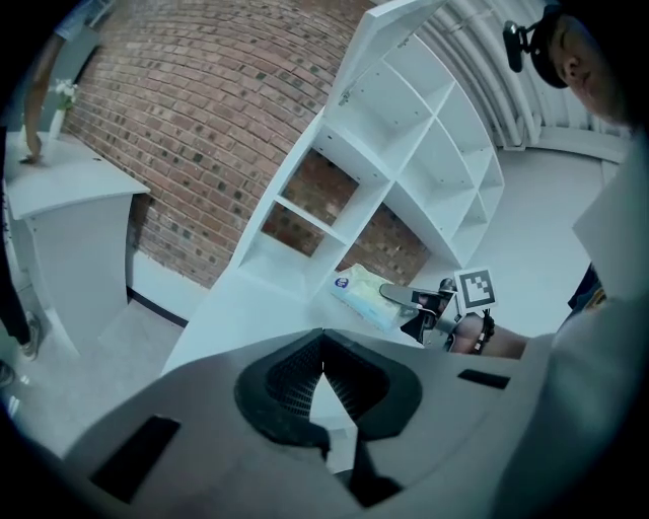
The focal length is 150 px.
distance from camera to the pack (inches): 10
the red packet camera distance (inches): Not visible.
